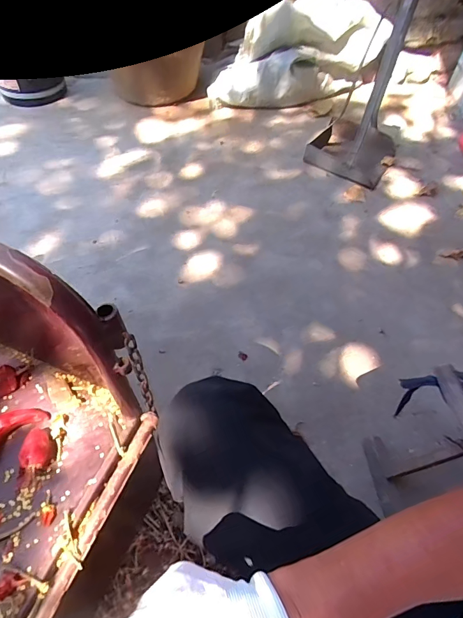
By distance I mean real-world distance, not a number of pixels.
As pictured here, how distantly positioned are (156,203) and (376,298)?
0.739m

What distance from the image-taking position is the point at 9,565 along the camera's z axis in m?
0.339

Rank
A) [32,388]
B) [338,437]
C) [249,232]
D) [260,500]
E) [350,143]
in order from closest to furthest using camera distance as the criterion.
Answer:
[260,500] → [32,388] → [338,437] → [249,232] → [350,143]

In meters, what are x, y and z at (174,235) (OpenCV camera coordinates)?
(-0.174, -0.223, 1.181)

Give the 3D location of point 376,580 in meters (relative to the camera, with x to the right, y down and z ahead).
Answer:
(0.103, 0.194, 0.279)

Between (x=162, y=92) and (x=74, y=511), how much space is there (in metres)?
1.595

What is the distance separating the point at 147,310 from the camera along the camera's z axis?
1081mm

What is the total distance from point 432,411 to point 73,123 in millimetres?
1542

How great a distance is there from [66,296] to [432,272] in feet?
3.690

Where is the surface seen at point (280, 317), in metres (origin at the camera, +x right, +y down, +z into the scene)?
(0.126, 0.022, 1.018)

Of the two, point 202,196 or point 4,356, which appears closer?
point 4,356

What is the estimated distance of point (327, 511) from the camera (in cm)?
41.4

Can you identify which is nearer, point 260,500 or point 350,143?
point 260,500

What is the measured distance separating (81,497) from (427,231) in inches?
47.33

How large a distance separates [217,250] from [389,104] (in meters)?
1.053

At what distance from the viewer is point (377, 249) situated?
3.936 feet

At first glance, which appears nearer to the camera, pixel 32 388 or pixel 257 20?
pixel 32 388

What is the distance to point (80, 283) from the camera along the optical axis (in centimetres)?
111.4

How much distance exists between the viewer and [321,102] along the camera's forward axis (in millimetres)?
1643

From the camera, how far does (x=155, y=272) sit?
3.586 ft

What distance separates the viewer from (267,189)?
134.4cm

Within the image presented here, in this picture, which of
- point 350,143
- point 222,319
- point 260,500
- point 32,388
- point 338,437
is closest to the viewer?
point 260,500

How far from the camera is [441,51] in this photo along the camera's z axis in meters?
1.754
